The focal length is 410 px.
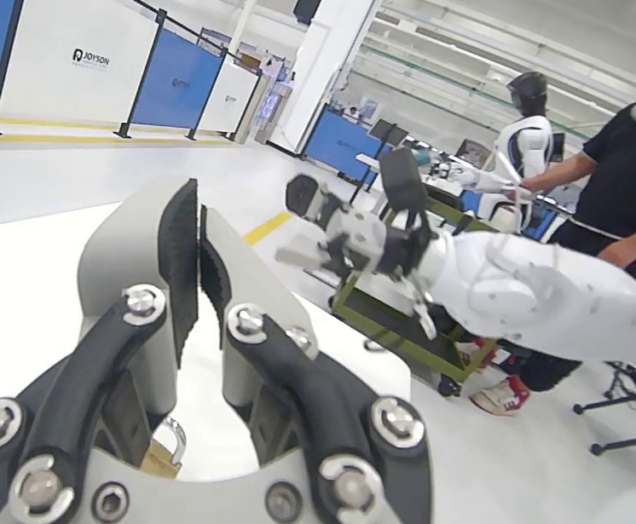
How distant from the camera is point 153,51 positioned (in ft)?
10.260

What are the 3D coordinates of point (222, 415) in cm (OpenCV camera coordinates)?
(-9.9, 16.1, 43.0)

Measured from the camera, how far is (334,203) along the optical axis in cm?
49.6

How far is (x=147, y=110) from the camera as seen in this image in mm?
3525

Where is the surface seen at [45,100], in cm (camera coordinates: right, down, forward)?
(-182.2, -109.1, 233.4)

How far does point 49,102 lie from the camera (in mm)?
2369

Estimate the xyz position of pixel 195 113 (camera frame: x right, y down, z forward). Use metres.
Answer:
(-1.369, -1.709, 4.411)

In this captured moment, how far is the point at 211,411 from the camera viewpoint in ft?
1.391

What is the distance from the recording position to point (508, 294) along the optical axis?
19.14 inches

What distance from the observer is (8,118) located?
7.028 feet

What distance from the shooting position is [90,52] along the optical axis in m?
2.491

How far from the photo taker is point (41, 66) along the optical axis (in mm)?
2161
